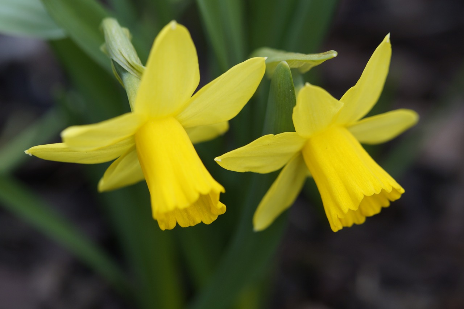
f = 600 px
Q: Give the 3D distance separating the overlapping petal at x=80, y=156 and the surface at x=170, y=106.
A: around 2.6 centimeters
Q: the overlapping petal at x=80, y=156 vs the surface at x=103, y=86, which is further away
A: the surface at x=103, y=86
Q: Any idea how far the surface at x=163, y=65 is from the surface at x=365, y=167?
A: around 5.9 centimeters
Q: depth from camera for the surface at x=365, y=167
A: around 15.6 centimeters
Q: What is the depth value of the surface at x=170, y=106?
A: around 14.7 centimeters
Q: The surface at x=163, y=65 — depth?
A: around 13.6 centimeters
